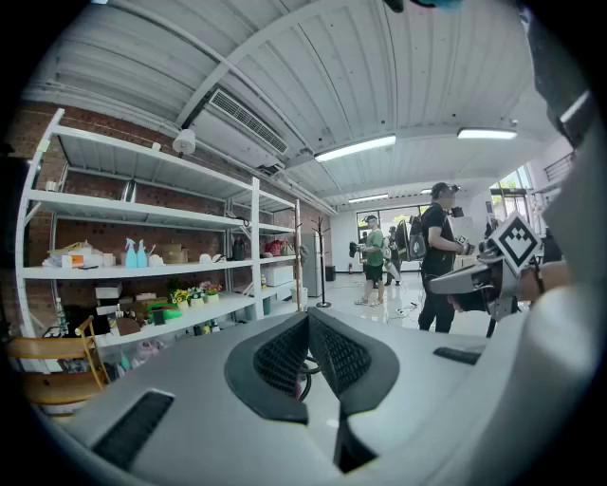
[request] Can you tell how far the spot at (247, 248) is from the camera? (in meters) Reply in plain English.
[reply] The z-distance from the camera to the spot at (247, 248) is 2.227 m.
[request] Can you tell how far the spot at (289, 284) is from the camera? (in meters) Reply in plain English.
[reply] The z-distance from the camera to the spot at (289, 284) is 2.129 m.
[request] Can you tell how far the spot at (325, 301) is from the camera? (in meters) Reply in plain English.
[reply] The z-distance from the camera to the spot at (325, 301) is 2.883 m.
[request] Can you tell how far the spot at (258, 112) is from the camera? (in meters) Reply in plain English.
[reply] The z-distance from the camera to the spot at (258, 112) is 1.424 m.
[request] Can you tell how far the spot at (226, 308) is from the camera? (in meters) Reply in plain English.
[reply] The z-distance from the camera to the spot at (226, 308) is 1.157 m.
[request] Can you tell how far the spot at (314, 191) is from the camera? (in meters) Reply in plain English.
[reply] The z-distance from the camera to the spot at (314, 191) is 4.291 m.
